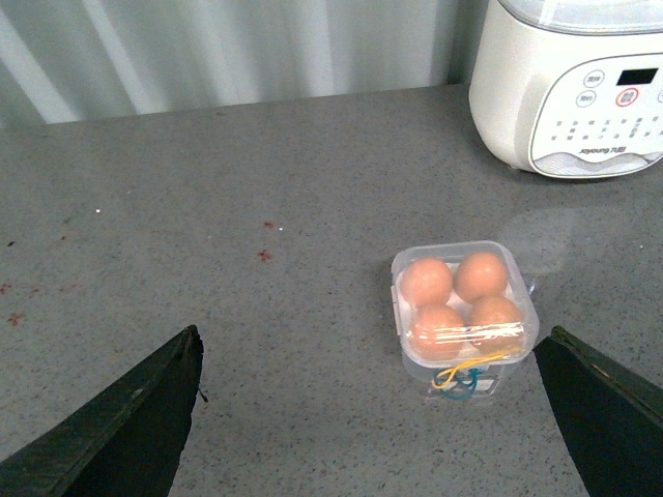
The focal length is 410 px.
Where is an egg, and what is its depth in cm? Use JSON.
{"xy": [482, 274], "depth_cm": 32.8}
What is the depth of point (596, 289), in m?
0.38
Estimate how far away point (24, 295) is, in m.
0.43
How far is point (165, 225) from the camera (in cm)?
48.7
